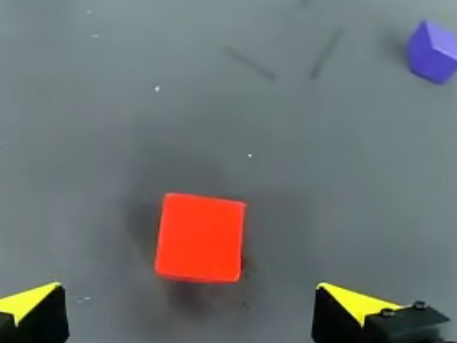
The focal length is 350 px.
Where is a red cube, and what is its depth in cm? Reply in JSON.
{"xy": [200, 228], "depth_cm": 12.0}
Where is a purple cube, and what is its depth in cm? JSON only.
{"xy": [436, 57], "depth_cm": 18.1}
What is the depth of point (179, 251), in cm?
11.6
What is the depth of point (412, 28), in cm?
22.3
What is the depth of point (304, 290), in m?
0.14
